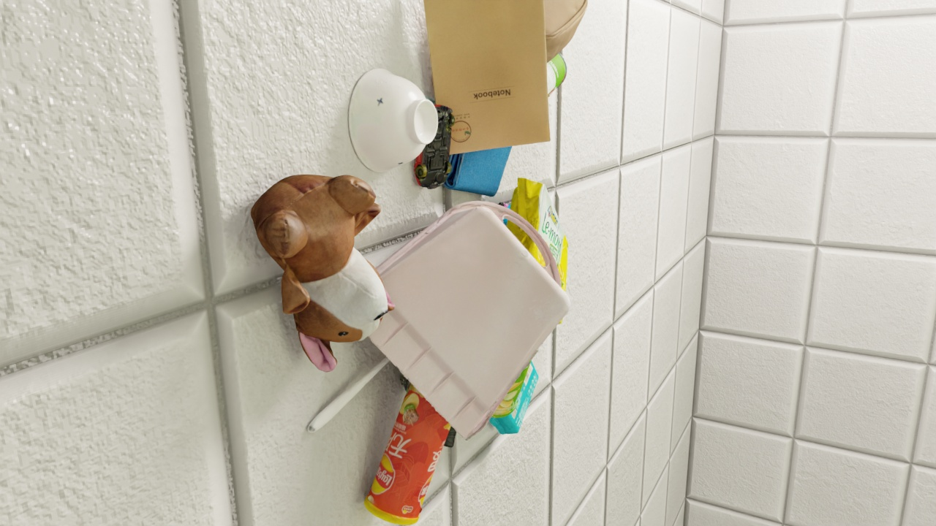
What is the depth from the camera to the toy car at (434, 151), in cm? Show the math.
Edges: (445, 106), (427, 188)
Physical span parallel to the image plane ≈ 10.6 cm
Apparent span = √((445 − 427)² + (188 − 106)²) = 84 px
Focal length ≈ 670 px
Depth = focal length × physical span ÷ apparent span = 670 × 10.6 ÷ 84 = 84.5 cm
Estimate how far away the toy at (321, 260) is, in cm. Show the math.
Edges: (270, 187), (333, 369)
Physical span parallel to the image plane ≈ 18.9 cm
Apparent span = √((333 − 270)² + (369 − 187)²) = 193 px
Depth = focal length × physical span ÷ apparent span = 670 × 18.9 ÷ 193 = 65.6 cm
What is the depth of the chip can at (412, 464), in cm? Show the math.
Edges: (430, 405), (386, 521)
Physical span parallel to the image plane ≈ 15.6 cm
Apparent span = √((430 − 386)² + (521 − 405)²) = 124 px
Depth = focal length × physical span ÷ apparent span = 670 × 15.6 ÷ 124 = 84.3 cm
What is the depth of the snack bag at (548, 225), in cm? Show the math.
Edges: (519, 177), (564, 290)
Physical span parallel to the image plane ≈ 18.9 cm
Apparent span = √((564 − 519)² + (290 − 177)²) = 122 px
Depth = focal length × physical span ÷ apparent span = 670 × 18.9 ÷ 122 = 103.8 cm
